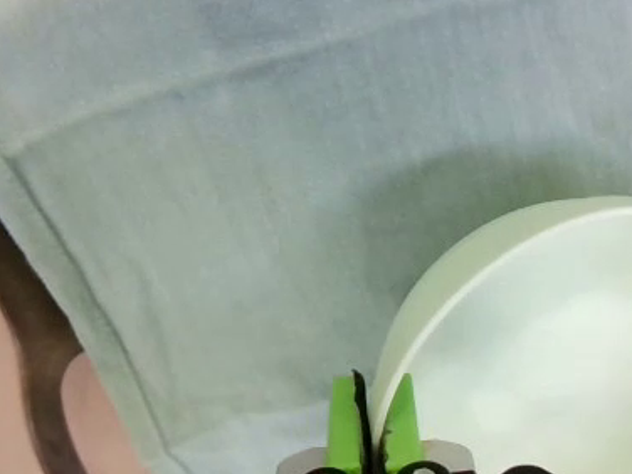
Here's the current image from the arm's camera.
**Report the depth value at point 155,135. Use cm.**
roughly 15.5 cm

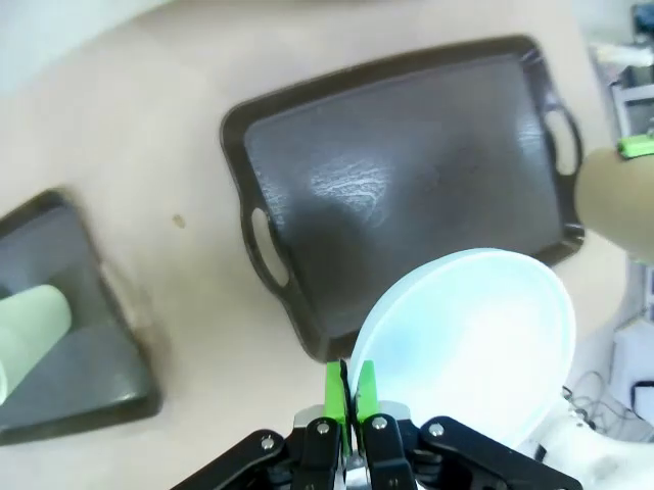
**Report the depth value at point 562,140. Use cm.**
roughly 40.0 cm

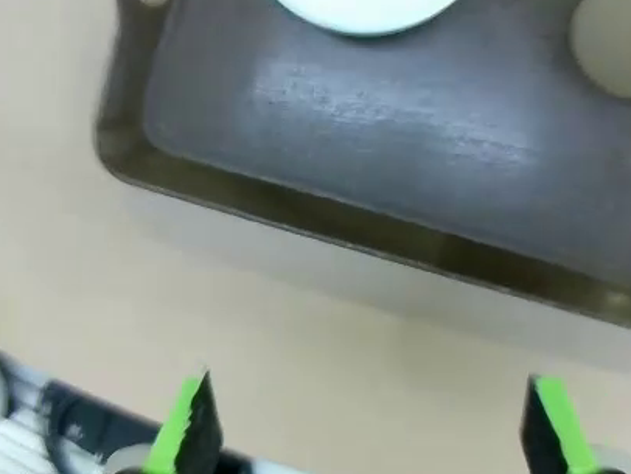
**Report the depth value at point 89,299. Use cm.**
roughly 35.1 cm

